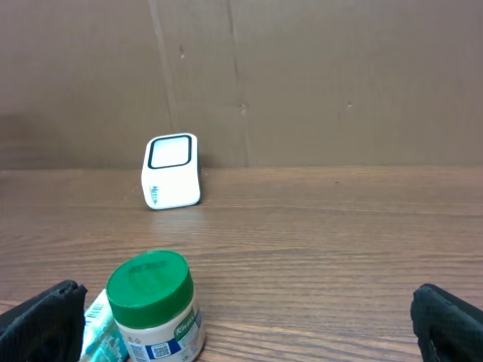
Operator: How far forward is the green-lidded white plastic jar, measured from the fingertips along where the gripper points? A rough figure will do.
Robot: 12 centimeters
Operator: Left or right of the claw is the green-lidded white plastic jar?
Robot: left
